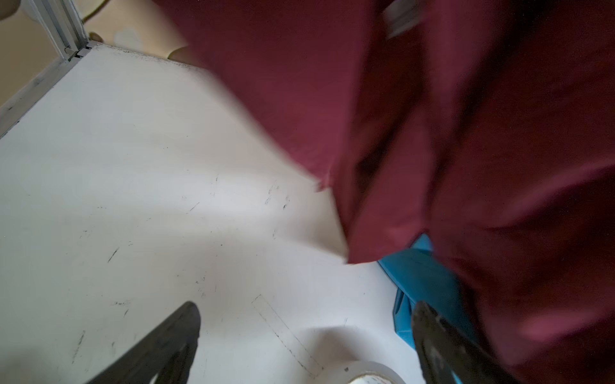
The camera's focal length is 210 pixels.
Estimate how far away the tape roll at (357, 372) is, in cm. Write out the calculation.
Actual span ~ 6.9 cm
Edge pixels: (321, 372), (395, 372)
Apparent span = 395 - 321 = 74 px
Depth = focal length * actual span / apparent span = 210 * 6.9 / 74 = 19.6 cm
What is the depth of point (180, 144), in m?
0.301
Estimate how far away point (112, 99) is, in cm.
31.0
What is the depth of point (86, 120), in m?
0.278
